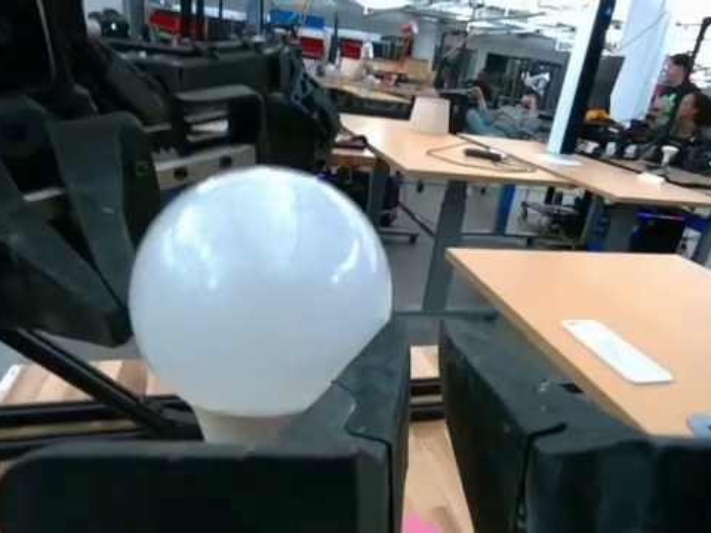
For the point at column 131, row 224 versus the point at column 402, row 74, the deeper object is the point at column 402, row 74.
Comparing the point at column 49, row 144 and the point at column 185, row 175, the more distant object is the point at column 185, row 175.
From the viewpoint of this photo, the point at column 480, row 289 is 99.1 centimetres away.
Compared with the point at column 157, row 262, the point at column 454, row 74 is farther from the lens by 434.3 centimetres.
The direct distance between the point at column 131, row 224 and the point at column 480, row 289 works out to 90.6 centimetres.
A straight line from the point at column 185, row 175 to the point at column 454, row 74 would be 470.4 centimetres long.
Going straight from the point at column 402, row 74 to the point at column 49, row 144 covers 467.2 centimetres.
